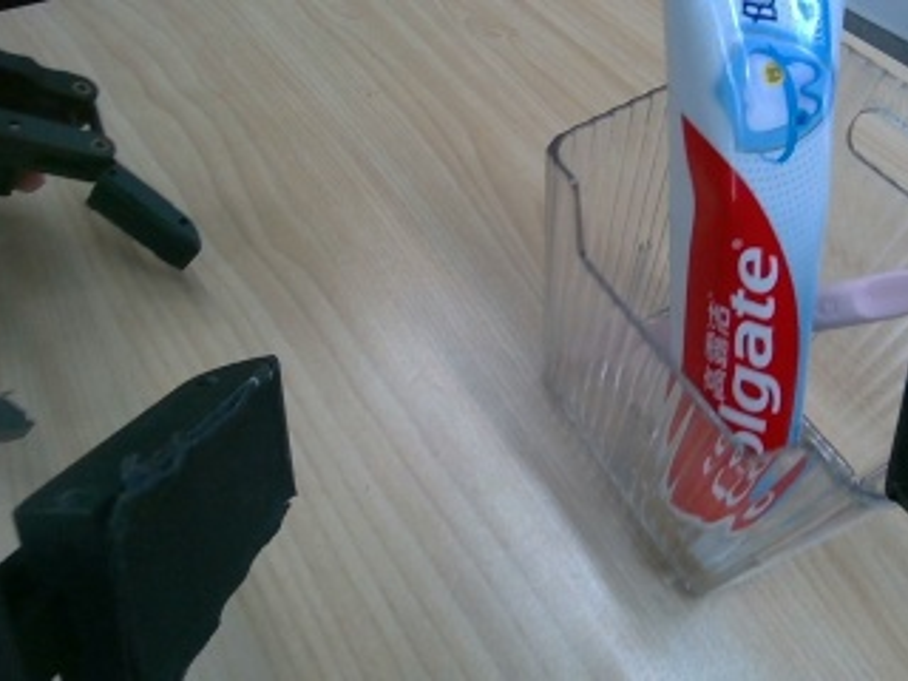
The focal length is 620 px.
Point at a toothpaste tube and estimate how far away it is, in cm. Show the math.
Position in the image: (753, 49)
Endpoints: (671, 265), (818, 265)
Size in the image = 818 - 671 = 147 px
Actual size ≈ 3.6 cm
Depth = focal length * actual size / size in the image = 620 * 3.6 / 147 = 15.2 cm
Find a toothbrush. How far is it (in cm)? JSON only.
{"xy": [881, 296], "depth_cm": 16.2}
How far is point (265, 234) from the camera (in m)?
0.274
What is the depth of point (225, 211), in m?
0.280
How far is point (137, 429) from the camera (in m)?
0.067
